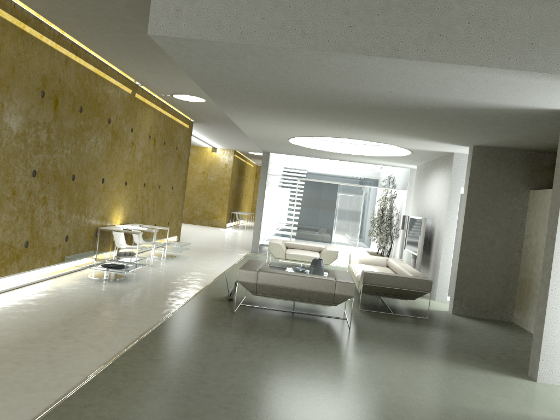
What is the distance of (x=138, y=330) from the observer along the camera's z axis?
4950mm

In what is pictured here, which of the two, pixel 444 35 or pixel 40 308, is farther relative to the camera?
pixel 40 308

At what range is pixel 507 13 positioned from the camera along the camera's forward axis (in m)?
3.74

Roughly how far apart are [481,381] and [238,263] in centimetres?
654

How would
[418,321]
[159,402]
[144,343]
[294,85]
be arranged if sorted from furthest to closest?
1. [418,321]
2. [294,85]
3. [144,343]
4. [159,402]

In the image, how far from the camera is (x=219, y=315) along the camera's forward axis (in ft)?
19.4

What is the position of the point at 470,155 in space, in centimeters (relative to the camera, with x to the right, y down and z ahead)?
(305, -88, 779)

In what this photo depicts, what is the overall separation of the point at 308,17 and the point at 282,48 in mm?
314

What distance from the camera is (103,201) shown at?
27.0 feet

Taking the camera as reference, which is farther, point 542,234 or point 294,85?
point 542,234

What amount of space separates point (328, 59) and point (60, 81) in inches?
162

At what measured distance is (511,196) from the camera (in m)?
7.65

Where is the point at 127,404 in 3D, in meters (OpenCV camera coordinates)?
(-1.03, 1.31, 3.27)

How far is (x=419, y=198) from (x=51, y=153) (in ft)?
25.8

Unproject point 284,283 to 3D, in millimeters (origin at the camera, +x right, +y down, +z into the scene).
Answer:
(58, 918, 6055)

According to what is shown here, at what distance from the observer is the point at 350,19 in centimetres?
382

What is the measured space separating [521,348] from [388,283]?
191cm

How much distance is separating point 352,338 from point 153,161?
655cm

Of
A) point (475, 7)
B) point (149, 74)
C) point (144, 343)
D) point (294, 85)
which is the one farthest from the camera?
point (149, 74)

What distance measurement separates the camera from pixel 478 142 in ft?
24.0

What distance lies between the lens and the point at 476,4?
3757 mm

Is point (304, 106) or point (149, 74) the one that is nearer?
point (304, 106)

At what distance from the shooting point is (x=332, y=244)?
12.8 m
